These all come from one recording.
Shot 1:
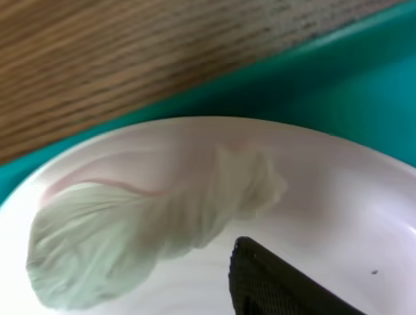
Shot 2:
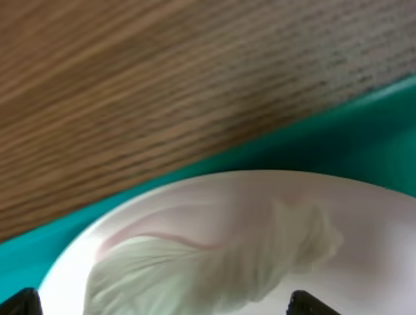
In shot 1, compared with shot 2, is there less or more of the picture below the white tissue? More
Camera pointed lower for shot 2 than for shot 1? No
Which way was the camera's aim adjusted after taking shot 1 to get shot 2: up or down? Up
